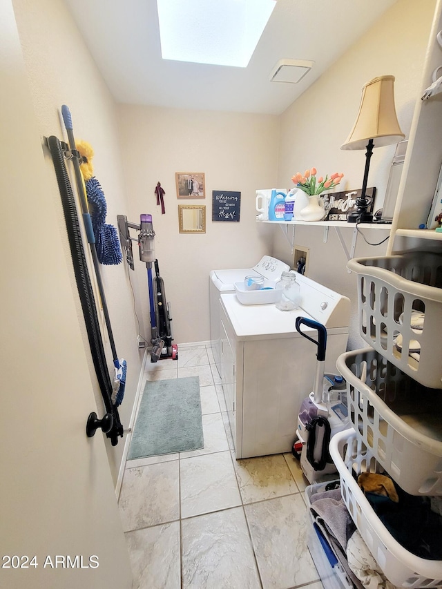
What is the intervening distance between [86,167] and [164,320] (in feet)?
5.62

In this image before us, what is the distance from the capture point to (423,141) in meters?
0.65

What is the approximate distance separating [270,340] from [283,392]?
0.37 m

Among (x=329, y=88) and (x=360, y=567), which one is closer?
(x=360, y=567)

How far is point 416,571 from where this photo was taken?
558mm

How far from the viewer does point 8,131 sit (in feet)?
1.48

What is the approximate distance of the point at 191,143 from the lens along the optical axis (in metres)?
2.32

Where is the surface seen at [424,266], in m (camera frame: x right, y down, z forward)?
(0.66, -0.09, 0.75)

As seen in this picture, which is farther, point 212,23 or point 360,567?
point 212,23

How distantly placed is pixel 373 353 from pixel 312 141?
1.77 meters

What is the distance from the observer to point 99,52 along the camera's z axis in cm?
147

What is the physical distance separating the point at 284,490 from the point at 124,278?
1876 mm

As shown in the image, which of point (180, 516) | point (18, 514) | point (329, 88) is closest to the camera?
point (18, 514)

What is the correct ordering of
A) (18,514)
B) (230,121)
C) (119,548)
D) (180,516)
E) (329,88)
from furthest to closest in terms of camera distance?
1. (230,121)
2. (329,88)
3. (180,516)
4. (119,548)
5. (18,514)

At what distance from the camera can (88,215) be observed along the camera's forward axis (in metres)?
1.05

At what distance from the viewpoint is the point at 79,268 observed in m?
0.93

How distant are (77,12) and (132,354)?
2159mm

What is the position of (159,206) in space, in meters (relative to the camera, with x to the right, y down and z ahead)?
(-0.64, -0.92, 2.43)

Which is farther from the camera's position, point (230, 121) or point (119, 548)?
point (230, 121)

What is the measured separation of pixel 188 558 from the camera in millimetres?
1104

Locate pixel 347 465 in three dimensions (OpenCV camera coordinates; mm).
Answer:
(487, 655, 893)

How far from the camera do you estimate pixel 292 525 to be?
121 centimetres

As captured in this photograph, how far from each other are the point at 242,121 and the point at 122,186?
1.36m
